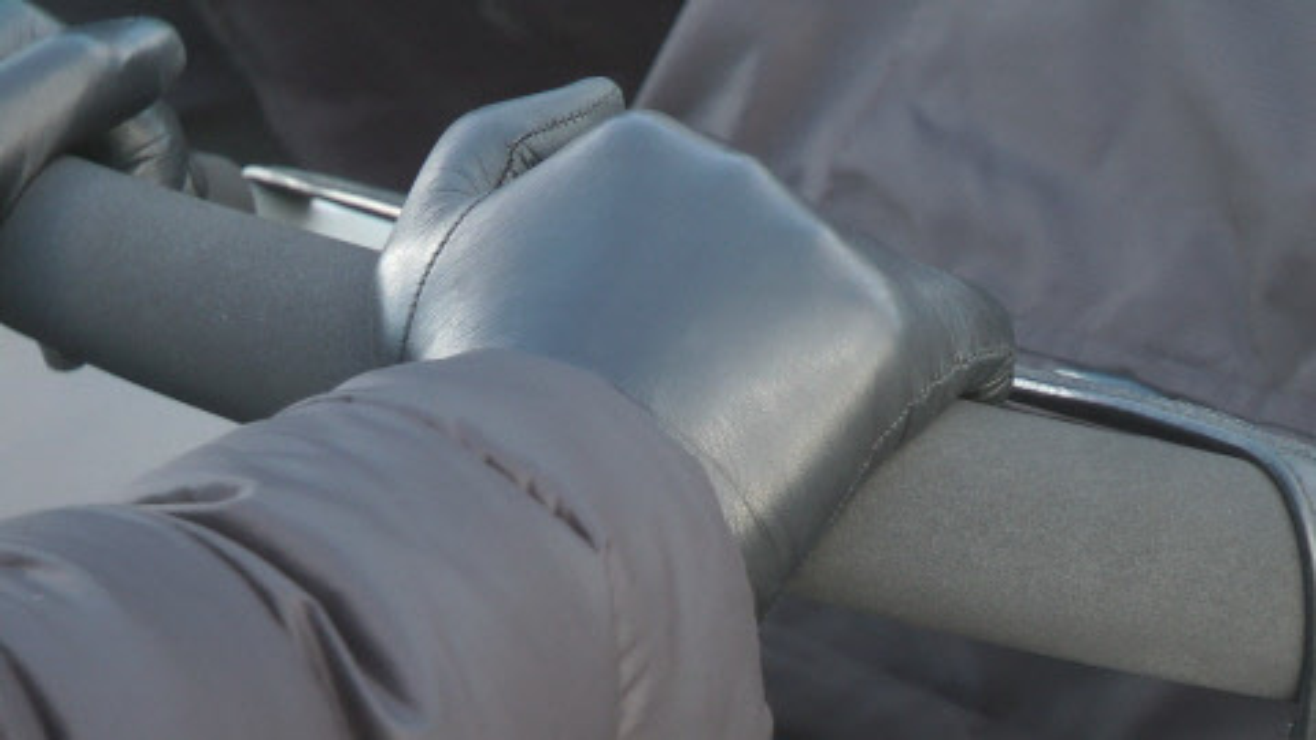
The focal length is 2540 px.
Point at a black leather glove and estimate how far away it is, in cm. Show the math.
Pixel: (686, 300)
Edge pixels: (418, 179), (993, 398)
Apparent span = √((993 − 418)² + (398 − 179)²) = 615 px
Actual span ≈ 11.0 cm
Depth = focal length × actual span / apparent span = 2540 × 11.0 / 615 = 45.4 cm
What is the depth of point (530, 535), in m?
0.393
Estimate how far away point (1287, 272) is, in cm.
54.1
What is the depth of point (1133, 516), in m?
0.449
